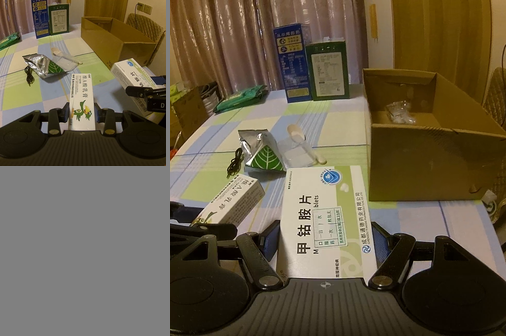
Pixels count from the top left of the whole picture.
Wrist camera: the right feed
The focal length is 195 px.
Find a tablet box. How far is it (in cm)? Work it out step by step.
Position in the image: (326, 220)
Opposite edges: (280, 222), (371, 224)
Span in the image = √((371 − 280)² + (224 − 222)²) = 91 px
True span ≈ 6.2 cm
Distance from the camera = focal length × true span / span in the image = 195 × 6.2 / 91 = 13.3 cm
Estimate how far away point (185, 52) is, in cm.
124.4
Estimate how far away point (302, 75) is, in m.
0.57
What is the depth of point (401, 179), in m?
0.25
